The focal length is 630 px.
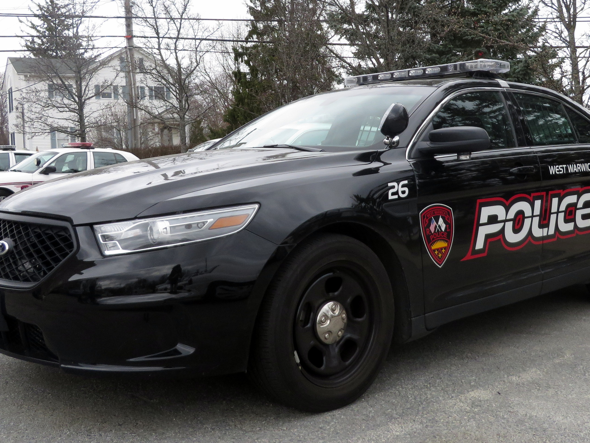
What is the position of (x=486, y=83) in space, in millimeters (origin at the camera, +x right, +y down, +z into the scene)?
(1185, -853, 3890)

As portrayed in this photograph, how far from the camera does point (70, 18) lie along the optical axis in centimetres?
2455

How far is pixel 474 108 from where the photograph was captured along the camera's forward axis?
12.3 ft

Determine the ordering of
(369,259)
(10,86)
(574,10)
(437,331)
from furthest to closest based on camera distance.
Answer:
(10,86), (574,10), (437,331), (369,259)

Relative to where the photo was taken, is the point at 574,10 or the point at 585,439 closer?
the point at 585,439

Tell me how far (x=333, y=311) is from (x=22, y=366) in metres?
1.79

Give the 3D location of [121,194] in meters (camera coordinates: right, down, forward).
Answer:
(-0.69, -0.11, 2.54)

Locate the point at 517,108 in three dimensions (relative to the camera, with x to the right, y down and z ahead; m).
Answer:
(1.42, -0.72, 3.99)

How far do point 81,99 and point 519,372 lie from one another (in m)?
26.8

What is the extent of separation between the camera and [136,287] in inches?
92.3

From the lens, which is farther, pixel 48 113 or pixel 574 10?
pixel 48 113

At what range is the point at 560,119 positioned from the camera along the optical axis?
433 centimetres

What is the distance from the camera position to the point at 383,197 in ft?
9.67

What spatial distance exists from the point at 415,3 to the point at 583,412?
15.4 meters

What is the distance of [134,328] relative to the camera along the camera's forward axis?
2372 millimetres

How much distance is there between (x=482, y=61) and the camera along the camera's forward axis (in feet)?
13.0

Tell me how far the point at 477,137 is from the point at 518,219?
723 mm

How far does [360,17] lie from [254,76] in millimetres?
6570

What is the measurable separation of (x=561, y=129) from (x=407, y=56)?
13.1 meters

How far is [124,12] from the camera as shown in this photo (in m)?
22.4

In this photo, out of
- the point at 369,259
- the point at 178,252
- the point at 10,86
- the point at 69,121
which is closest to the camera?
the point at 178,252

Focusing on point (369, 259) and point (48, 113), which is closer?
point (369, 259)

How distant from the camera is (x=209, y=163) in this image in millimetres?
3013
